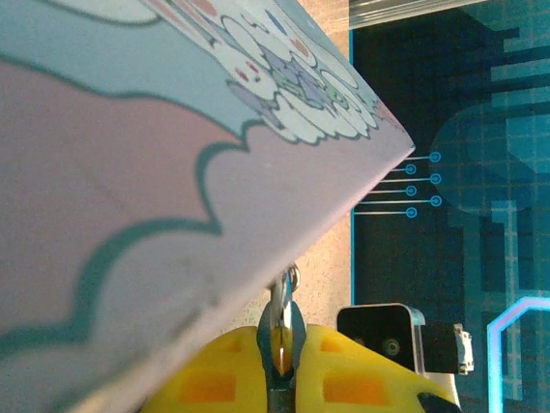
- Camera-to-spot at pixel (371, 314) range in cm? Use a full sentence.
- The camera's distance to the spot at pixel (371, 314) comes out to 19.5 centimetres.
- Please tell me the depth of the spot at pixel (539, 349) as seen from the camera. [cm] Use a full sentence.
- The camera's distance to the spot at pixel (539, 349) comes out to 54.2 centimetres.
- For my depth test, please say which of the spot at pixel (519, 109) and the spot at pixel (312, 11) is the farther object. Answer in a sentence.
- In terms of distance to the camera, between the spot at pixel (519, 109) and the spot at pixel (312, 11) the larger belongs to the spot at pixel (519, 109).
